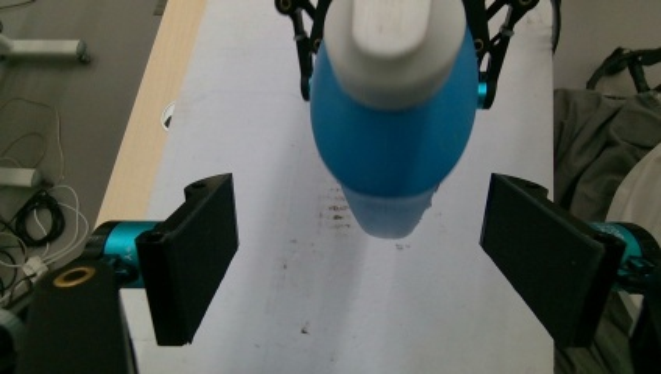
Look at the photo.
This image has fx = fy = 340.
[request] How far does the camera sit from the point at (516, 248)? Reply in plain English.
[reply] The point at (516, 248) has a depth from the camera of 3.6 in.
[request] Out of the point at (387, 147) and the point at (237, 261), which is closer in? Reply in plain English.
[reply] Checking the point at (387, 147) against the point at (237, 261), the one with less depth is the point at (387, 147).
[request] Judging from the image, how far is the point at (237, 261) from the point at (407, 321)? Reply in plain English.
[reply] The direct distance between the point at (237, 261) and the point at (407, 321) works out to 8.3 in.
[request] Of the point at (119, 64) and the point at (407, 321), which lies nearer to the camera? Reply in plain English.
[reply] Looking at the point at (119, 64) and the point at (407, 321), the camera sits closer to the point at (407, 321).
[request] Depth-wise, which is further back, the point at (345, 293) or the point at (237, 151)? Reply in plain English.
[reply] In terms of distance to the camera, between the point at (345, 293) and the point at (237, 151) the larger belongs to the point at (237, 151).
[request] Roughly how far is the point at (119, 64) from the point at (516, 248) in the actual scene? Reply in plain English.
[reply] The point at (516, 248) lies at a distance from the point at (119, 64) of about 64.8 in.
